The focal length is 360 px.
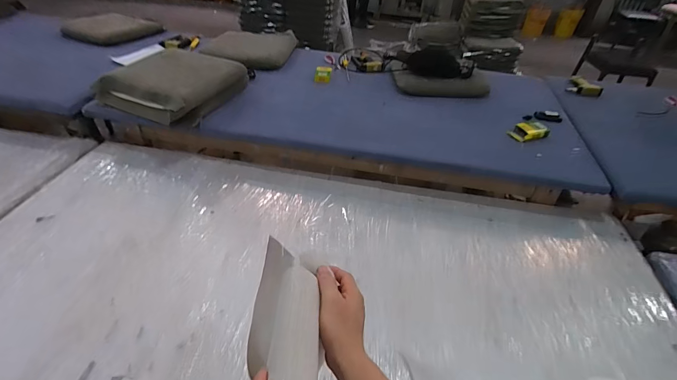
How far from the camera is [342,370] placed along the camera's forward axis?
1.440ft

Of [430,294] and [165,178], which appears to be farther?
[165,178]

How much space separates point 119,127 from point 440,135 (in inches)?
54.49

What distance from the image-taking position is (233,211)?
1222 mm

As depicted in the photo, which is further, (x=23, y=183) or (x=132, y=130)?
(x=132, y=130)

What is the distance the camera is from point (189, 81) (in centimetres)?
138.6

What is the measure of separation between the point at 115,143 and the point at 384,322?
1.310m

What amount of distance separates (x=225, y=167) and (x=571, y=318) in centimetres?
122.7

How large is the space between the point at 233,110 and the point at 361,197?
0.684 meters

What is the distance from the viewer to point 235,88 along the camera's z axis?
61.90 inches

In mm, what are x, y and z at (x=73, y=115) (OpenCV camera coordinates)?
(-1069, -302, 1461)

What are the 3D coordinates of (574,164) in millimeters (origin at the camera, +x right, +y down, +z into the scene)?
(823, -88, 1261)

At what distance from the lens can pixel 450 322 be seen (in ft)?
3.072

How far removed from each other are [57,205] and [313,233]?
84.5 centimetres

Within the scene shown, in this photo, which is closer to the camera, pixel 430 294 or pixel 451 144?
pixel 430 294

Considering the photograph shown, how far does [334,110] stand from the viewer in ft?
5.792

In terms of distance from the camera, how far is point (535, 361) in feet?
2.811

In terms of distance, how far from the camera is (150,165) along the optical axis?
139.3 centimetres

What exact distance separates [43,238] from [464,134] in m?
1.555

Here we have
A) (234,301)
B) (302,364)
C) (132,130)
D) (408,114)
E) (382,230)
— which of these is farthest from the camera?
(408,114)

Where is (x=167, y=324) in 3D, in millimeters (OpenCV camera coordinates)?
(-424, 335, 901)

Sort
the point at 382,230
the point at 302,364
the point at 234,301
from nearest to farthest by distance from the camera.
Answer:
1. the point at 302,364
2. the point at 234,301
3. the point at 382,230

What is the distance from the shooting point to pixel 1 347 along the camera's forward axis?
826 mm
